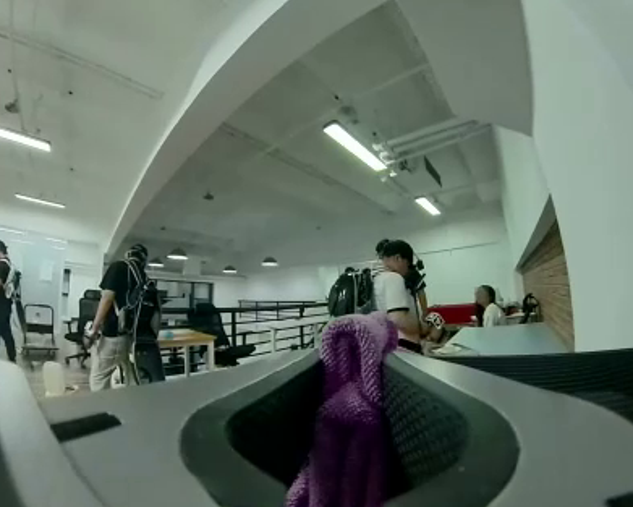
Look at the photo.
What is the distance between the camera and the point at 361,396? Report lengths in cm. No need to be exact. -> I'd estimate 10 cm.
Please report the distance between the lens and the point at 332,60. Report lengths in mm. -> It's roughly 2016 mm from the lens.
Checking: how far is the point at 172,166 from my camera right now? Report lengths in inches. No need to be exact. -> Looks like 74 in.
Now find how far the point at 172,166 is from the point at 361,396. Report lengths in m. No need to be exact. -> That's roughly 2.32 m.
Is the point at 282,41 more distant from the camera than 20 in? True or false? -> true
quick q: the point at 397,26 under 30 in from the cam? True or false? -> false
